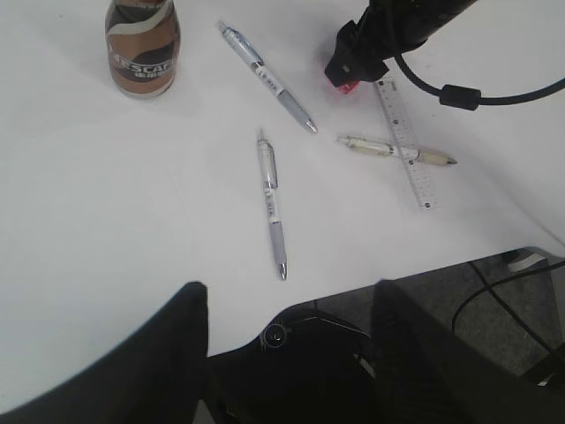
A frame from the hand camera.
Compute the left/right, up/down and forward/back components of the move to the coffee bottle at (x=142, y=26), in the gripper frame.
left by 10.3 centimeters; up by 7.4 centimeters; forward by 22.9 centimeters
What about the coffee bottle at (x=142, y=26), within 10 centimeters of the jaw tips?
no
